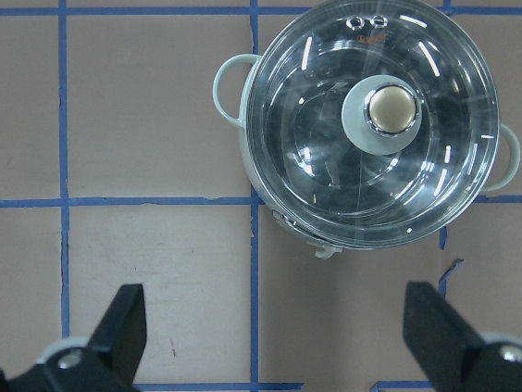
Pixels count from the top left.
Q1. State the lateral offset of the lid seen at column 371, row 117 with respect to the gripper tips. Answer in inches. Leave out the unit. Count right as positive.
A1. 3

Q2. How far apart are the fingertips and the round metal knob seen at column 392, row 104 (inches)? Leave out the unit.
A2. 9

Q3. how far till the fingertips are even with the lid seen at column 371, row 117
Answer in inches. Leave out the unit.
A3. 8

